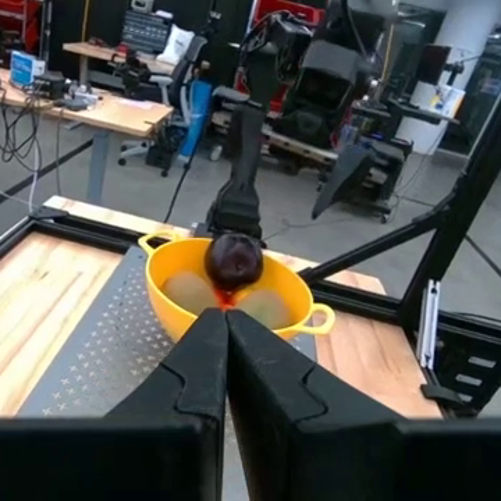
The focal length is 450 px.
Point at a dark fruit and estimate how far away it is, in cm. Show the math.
Location: (233, 260)
Opposite edges: (205, 264), (262, 264)
Size in the image = 262 - 205 = 57 px
True size ~ 5.4 cm
Distance = focal length * true size / size in the image = 450 * 5.4 / 57 = 42.6 cm
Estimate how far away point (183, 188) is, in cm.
364.8
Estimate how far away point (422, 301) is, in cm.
79.7
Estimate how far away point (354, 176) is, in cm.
39.4
